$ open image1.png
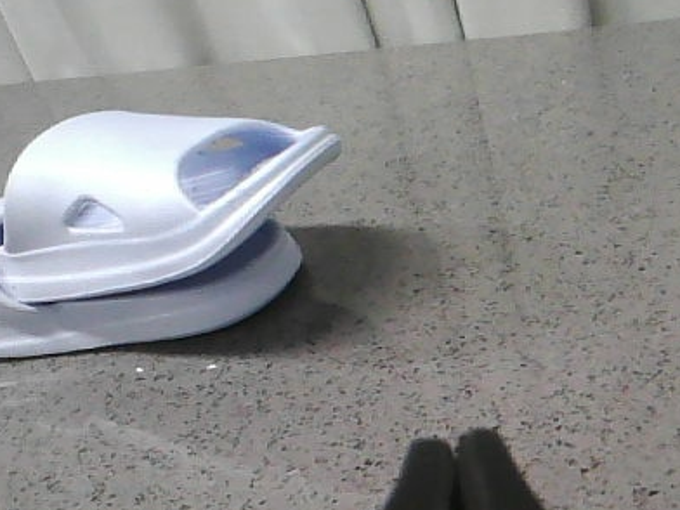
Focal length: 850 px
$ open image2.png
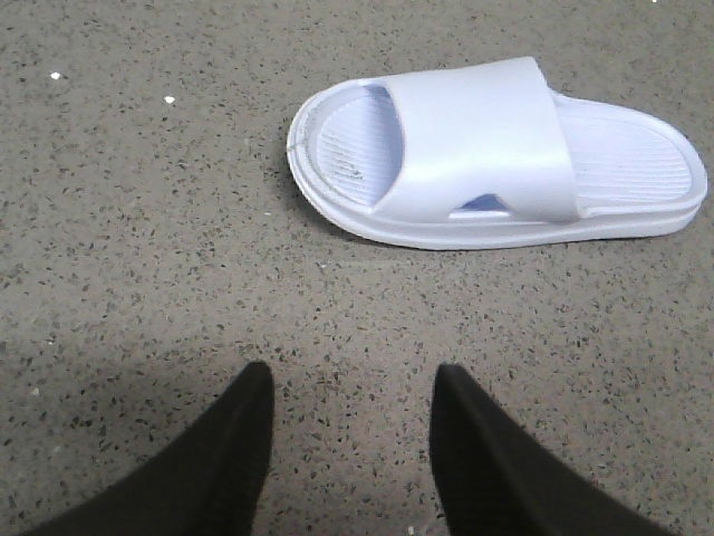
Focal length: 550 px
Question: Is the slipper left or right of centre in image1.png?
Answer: left

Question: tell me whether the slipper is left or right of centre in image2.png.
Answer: right

